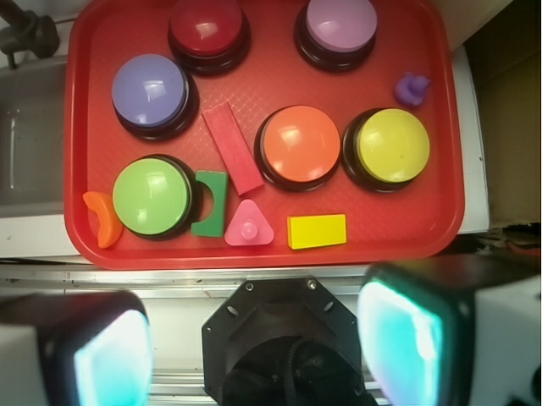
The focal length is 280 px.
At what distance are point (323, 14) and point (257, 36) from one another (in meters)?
0.07

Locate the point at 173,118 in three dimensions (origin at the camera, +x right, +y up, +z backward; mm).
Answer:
(-84, 88, -275)

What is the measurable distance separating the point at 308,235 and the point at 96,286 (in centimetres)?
23.1

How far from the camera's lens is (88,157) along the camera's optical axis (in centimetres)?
29.5

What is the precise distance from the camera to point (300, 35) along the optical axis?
0.29 meters

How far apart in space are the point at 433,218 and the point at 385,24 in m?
0.23

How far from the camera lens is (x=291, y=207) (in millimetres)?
291

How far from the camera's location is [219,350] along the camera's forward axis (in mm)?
264

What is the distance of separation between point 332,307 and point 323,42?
26.1 centimetres

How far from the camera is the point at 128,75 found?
0.885 ft

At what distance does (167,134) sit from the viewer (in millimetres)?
289

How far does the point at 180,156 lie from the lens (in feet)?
0.97

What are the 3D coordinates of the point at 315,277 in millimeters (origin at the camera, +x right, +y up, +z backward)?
(59, -71, -284)

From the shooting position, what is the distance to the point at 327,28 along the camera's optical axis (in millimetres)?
268

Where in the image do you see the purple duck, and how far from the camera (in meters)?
(412,89), 0.281 meters
